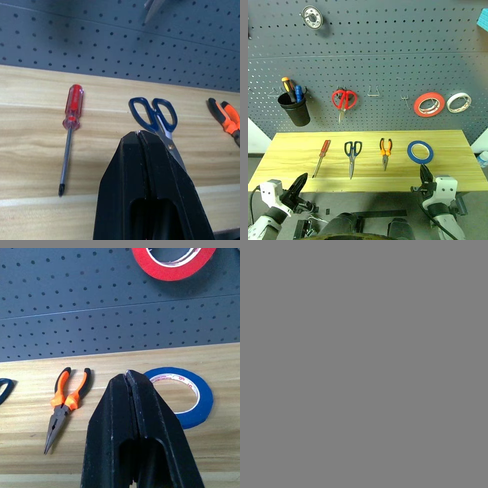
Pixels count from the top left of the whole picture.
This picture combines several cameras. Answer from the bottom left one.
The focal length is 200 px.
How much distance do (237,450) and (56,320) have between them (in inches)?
13.28

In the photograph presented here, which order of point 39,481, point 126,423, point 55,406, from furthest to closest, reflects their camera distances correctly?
point 55,406 > point 39,481 > point 126,423

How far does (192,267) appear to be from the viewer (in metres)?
0.29

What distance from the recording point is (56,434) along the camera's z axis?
25.2 cm

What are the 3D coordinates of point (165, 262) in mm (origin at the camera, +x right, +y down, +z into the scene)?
(68, -158, 299)

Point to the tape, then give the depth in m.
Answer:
(189, 398), 0.287 m

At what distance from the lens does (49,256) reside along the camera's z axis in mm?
294

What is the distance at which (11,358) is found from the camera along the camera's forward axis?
40.8cm

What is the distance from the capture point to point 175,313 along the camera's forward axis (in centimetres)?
35.8

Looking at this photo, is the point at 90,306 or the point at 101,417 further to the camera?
the point at 90,306

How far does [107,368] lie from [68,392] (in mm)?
80

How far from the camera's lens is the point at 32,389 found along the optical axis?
330mm

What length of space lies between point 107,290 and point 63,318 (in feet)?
0.33

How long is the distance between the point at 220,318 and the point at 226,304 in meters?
0.03

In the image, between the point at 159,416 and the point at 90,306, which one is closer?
the point at 159,416

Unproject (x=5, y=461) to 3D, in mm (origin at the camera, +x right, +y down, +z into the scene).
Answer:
(-140, 115, 230)

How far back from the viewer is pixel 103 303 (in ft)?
1.13

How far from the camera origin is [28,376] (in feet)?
1.17
